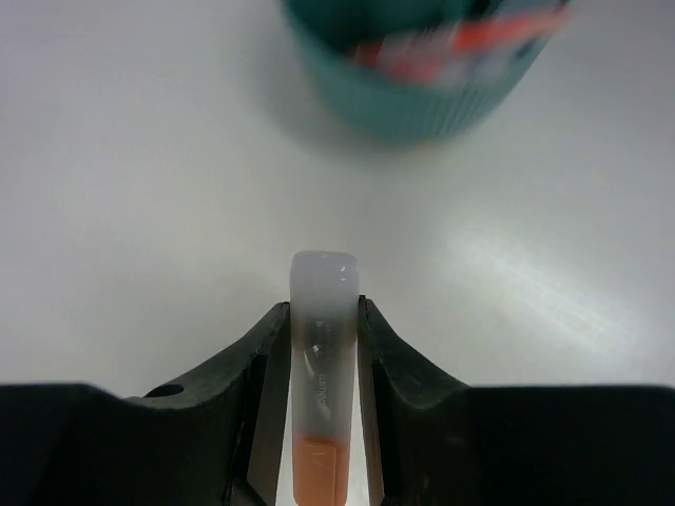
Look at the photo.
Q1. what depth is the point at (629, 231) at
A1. Approx. 27.2 cm.

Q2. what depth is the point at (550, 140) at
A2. Approx. 28.4 cm.

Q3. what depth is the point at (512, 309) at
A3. Approx. 27.2 cm.

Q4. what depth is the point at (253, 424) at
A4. Approx. 7.8 cm.

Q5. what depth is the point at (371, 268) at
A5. Approx. 28.2 cm.

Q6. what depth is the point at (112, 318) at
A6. Approx. 29.1 cm.

